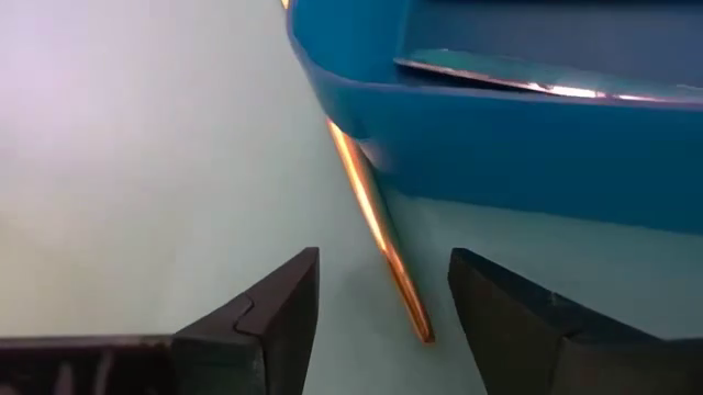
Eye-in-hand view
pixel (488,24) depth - 129 millimeters
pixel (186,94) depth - 144 millimeters
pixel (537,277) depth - 100 millimeters
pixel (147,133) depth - 140 millimeters
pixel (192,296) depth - 115 millimeters
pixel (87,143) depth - 143 millimeters
